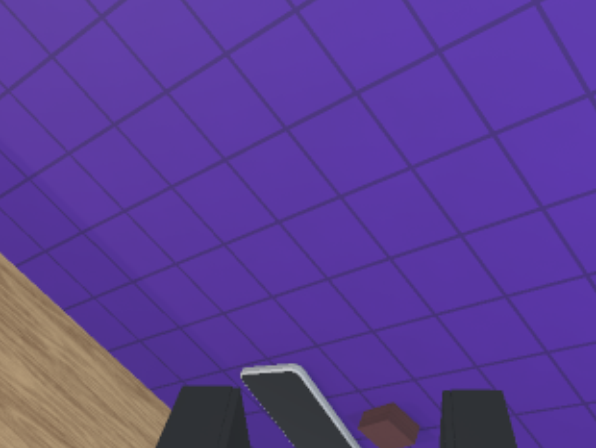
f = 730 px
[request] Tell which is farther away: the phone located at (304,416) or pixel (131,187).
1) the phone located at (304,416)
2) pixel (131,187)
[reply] 1
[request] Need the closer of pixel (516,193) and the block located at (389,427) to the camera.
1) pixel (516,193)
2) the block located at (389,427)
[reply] 1
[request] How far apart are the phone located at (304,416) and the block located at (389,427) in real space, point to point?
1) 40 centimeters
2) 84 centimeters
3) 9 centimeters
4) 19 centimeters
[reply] 3
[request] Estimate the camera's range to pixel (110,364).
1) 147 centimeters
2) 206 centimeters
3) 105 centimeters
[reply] 3
